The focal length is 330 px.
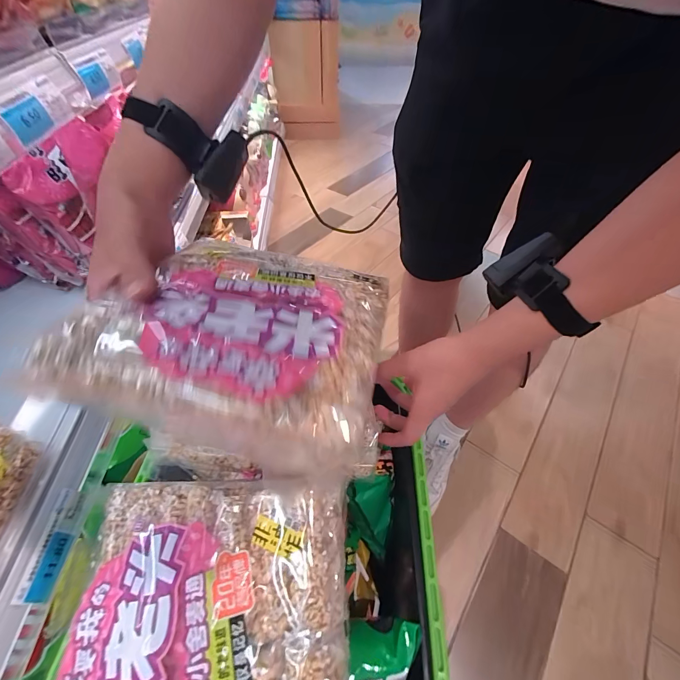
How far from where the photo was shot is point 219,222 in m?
1.081

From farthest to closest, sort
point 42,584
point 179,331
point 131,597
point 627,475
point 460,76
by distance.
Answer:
point 627,475 > point 460,76 > point 42,584 > point 131,597 > point 179,331

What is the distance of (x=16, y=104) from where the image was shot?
30.8 centimetres

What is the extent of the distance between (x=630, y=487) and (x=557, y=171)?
83.2cm

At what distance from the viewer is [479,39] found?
15.82 inches

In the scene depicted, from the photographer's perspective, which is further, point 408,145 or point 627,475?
point 627,475

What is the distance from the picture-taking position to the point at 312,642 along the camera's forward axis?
228mm

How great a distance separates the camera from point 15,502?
318mm

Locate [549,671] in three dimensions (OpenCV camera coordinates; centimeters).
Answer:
(39.3, 62.1, 62.1)

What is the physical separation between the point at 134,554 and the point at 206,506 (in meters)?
0.068

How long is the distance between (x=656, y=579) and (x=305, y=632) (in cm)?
90.5

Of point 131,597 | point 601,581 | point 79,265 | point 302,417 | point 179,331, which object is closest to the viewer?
point 302,417

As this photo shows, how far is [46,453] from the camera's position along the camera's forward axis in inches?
13.59

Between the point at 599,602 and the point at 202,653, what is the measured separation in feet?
2.762

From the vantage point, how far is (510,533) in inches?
29.99

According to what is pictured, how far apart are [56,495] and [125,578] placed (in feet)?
0.461

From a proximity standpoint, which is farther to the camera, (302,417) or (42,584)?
(42,584)

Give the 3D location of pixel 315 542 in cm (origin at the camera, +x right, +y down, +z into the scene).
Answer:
(-2.0, 15.9, 26.0)

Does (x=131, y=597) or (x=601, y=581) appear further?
(x=601, y=581)

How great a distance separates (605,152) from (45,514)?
72.8 centimetres

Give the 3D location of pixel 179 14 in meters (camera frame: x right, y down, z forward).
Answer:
(-0.142, -0.289, 0.294)

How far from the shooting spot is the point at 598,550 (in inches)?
29.19

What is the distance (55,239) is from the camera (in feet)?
1.551
